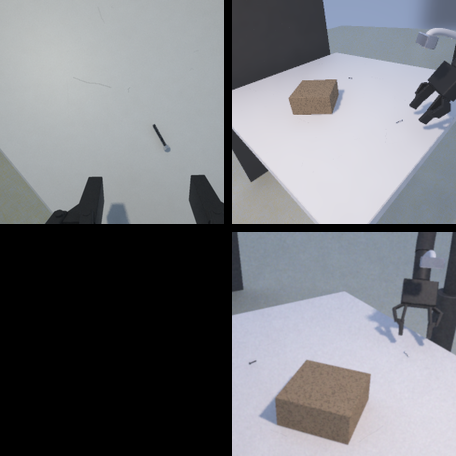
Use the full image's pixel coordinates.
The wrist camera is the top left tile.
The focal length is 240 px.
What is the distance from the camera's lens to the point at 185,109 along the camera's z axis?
0.701ft

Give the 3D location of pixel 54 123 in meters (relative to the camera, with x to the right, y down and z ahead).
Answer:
(-0.050, 0.010, 0.218)

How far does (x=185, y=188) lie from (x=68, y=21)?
0.189 metres

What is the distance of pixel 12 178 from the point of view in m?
0.816

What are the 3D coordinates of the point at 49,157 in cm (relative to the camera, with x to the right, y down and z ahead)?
(-5.3, 3.8, 21.1)

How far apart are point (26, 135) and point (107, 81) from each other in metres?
0.085

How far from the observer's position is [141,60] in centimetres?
22.8

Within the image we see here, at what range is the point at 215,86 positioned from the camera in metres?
0.217

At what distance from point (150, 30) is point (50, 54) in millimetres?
98

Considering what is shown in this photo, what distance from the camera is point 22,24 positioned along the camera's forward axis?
0.245m

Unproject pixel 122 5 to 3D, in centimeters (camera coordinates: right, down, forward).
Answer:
(1.1, -10.6, 24.4)

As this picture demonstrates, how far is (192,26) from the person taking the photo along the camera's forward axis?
0.234 meters

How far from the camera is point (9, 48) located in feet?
0.785

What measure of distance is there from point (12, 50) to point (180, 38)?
0.530 ft

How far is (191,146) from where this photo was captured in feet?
0.674

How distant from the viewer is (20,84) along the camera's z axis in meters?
0.229
